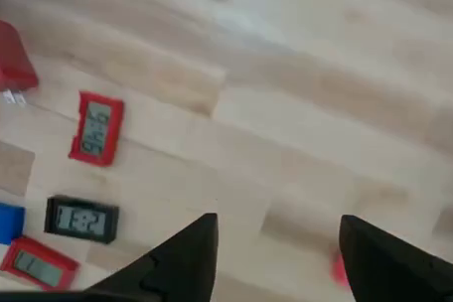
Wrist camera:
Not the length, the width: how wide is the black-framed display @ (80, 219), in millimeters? Approx. 35 mm
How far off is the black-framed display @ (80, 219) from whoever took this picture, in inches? Approx. 11.7 in
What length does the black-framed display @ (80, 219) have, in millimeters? Approx. 66 mm
